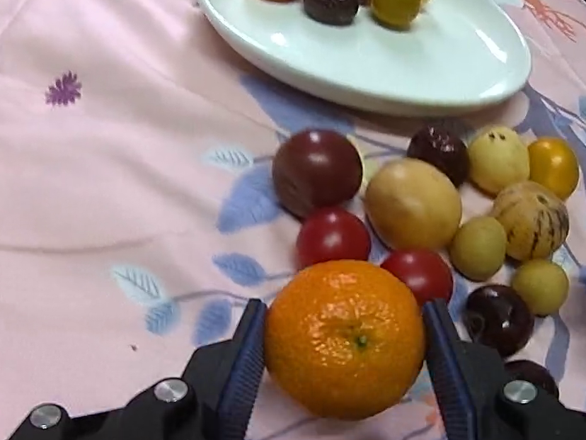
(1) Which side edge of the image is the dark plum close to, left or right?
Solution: right
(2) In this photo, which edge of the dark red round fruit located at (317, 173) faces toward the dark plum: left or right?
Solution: right
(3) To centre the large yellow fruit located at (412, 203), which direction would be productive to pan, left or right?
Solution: right
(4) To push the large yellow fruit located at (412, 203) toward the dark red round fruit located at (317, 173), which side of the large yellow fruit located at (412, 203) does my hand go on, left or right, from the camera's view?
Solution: right
